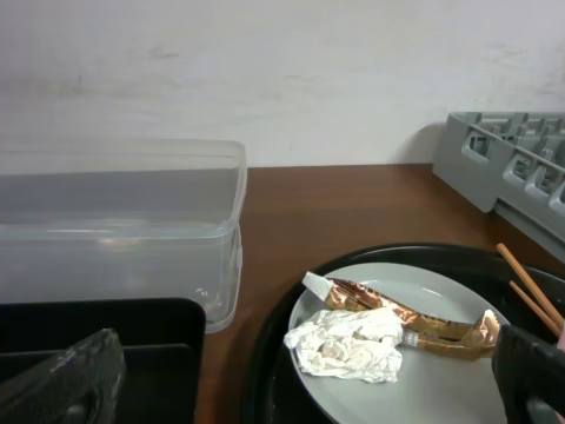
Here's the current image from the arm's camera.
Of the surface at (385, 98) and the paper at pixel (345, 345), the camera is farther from the surface at (385, 98).
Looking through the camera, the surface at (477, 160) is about 54.8 centimeters away.
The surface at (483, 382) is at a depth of 28.1 centimeters.
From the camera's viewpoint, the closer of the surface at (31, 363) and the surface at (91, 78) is the surface at (31, 363).
